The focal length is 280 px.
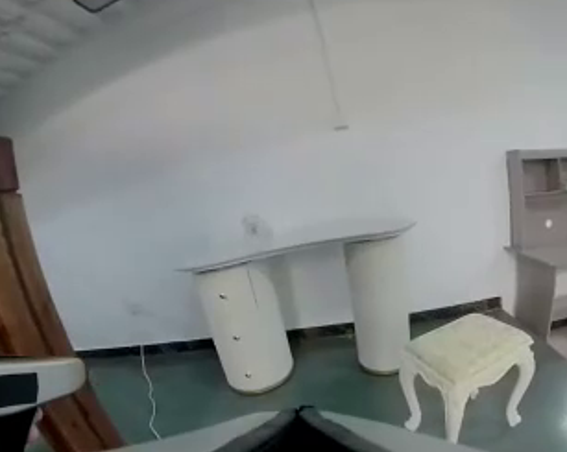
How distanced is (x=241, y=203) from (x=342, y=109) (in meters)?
0.80

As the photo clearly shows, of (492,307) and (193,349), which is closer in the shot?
(492,307)

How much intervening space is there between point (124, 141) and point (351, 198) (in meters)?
1.52

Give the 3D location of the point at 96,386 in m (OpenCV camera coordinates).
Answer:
(-1.335, 1.074, 1.568)

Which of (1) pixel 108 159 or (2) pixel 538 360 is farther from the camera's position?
(1) pixel 108 159

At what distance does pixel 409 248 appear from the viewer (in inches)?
62.03

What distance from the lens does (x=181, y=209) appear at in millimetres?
1750

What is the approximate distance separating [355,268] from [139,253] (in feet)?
4.82

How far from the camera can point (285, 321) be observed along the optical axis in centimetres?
174.9

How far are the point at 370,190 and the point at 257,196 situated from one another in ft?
2.16

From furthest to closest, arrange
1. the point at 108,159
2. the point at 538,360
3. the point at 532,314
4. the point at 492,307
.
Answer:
1. the point at 108,159
2. the point at 492,307
3. the point at 532,314
4. the point at 538,360

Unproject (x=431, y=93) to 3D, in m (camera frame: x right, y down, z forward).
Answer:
(0.830, -0.790, 1.447)

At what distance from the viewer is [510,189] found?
141.9 cm

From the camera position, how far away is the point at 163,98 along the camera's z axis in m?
1.68

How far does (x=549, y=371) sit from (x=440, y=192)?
1.11 metres

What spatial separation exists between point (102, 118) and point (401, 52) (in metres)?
1.95

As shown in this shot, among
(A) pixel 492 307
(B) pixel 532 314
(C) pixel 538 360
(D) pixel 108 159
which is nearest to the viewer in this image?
(C) pixel 538 360

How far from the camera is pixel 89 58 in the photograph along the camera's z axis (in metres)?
1.72

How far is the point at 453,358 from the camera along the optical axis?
65.1 cm

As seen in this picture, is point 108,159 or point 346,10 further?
point 108,159

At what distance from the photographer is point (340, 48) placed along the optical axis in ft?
4.90

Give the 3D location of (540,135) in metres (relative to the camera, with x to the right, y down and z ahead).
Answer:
(1.587, -0.634, 1.358)

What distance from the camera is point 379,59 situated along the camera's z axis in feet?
4.82
